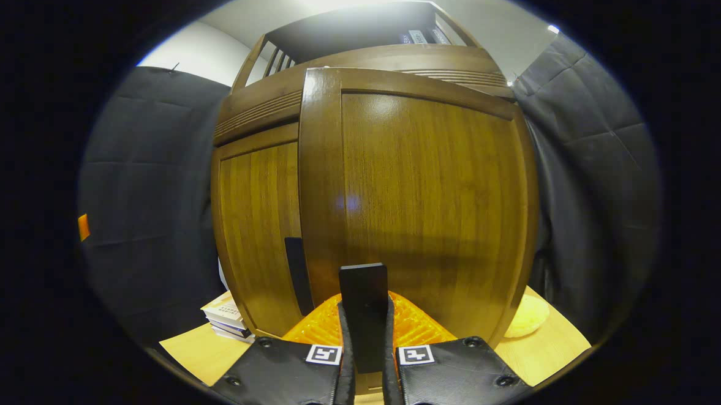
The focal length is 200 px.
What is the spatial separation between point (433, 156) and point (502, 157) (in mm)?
89

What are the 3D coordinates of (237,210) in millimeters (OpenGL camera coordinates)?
(-225, -14, -309)

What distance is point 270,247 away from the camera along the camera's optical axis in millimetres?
293

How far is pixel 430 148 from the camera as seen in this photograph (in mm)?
152

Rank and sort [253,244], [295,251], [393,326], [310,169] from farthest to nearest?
1. [253,244]
2. [295,251]
3. [310,169]
4. [393,326]

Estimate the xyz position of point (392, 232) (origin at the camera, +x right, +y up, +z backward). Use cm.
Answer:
(2.6, -2.7, -15.4)

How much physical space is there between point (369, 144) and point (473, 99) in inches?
5.16

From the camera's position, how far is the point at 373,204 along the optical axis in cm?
15.0

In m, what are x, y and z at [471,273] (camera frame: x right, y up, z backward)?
(0.114, -0.083, -0.167)

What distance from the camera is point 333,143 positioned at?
141 millimetres

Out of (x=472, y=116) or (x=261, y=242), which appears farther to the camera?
(x=261, y=242)

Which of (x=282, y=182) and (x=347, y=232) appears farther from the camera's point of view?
(x=282, y=182)

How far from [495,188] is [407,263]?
0.406ft

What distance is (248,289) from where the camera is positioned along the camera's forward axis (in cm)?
32.6

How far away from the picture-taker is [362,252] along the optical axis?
0.152 metres

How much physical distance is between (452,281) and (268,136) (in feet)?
1.131

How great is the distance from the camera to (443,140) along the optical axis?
0.153 metres

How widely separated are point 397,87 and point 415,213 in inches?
4.89

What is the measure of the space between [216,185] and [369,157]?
34.4 cm

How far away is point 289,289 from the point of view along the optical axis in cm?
29.2

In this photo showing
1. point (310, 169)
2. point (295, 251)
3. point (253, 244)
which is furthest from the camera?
point (253, 244)

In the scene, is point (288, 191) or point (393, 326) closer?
point (393, 326)

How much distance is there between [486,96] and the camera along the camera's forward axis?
159 millimetres
